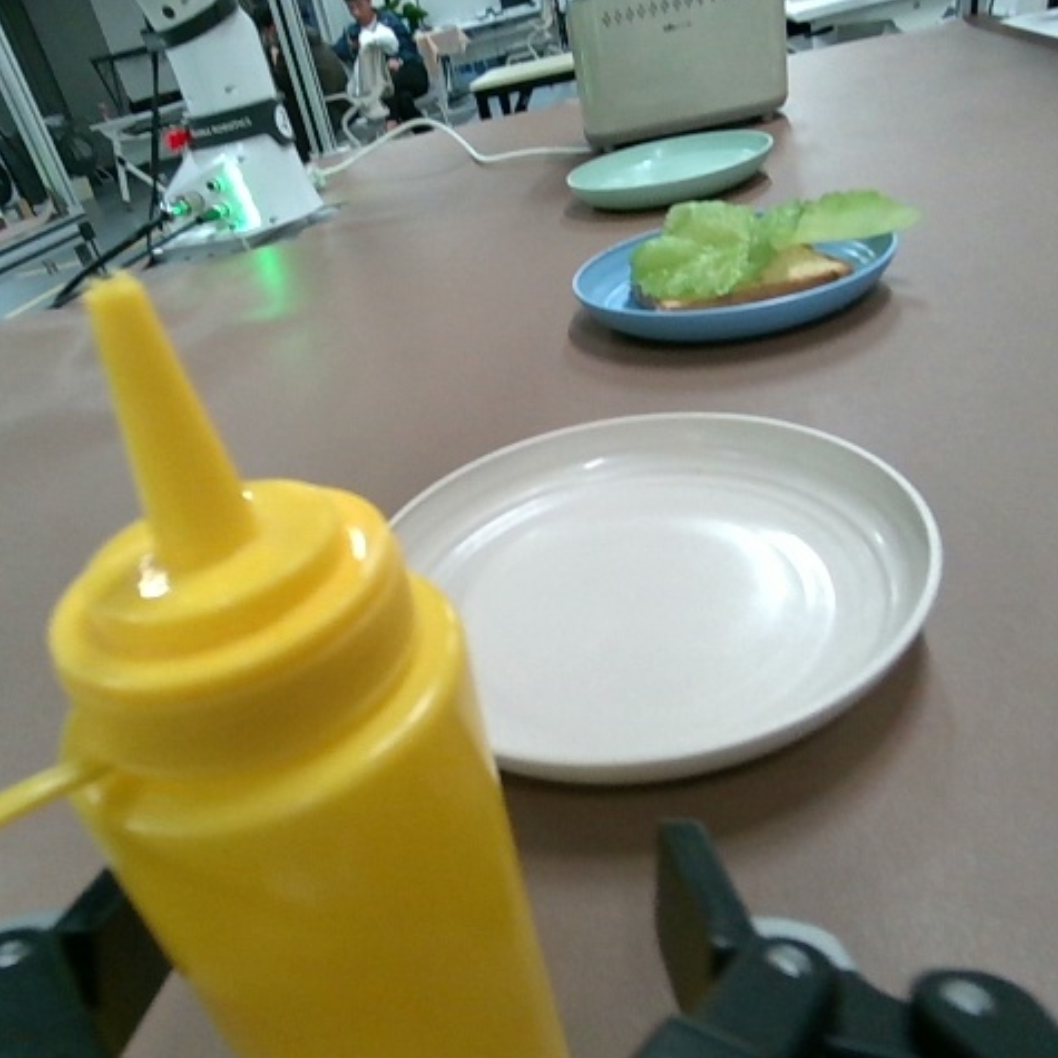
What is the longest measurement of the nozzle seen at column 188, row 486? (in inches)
About 1.1 inches
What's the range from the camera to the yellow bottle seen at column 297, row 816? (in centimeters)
About 7.9 centimeters
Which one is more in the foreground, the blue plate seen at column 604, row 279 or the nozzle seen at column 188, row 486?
The nozzle
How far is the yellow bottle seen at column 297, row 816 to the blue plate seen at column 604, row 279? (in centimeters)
About 54.8 centimeters
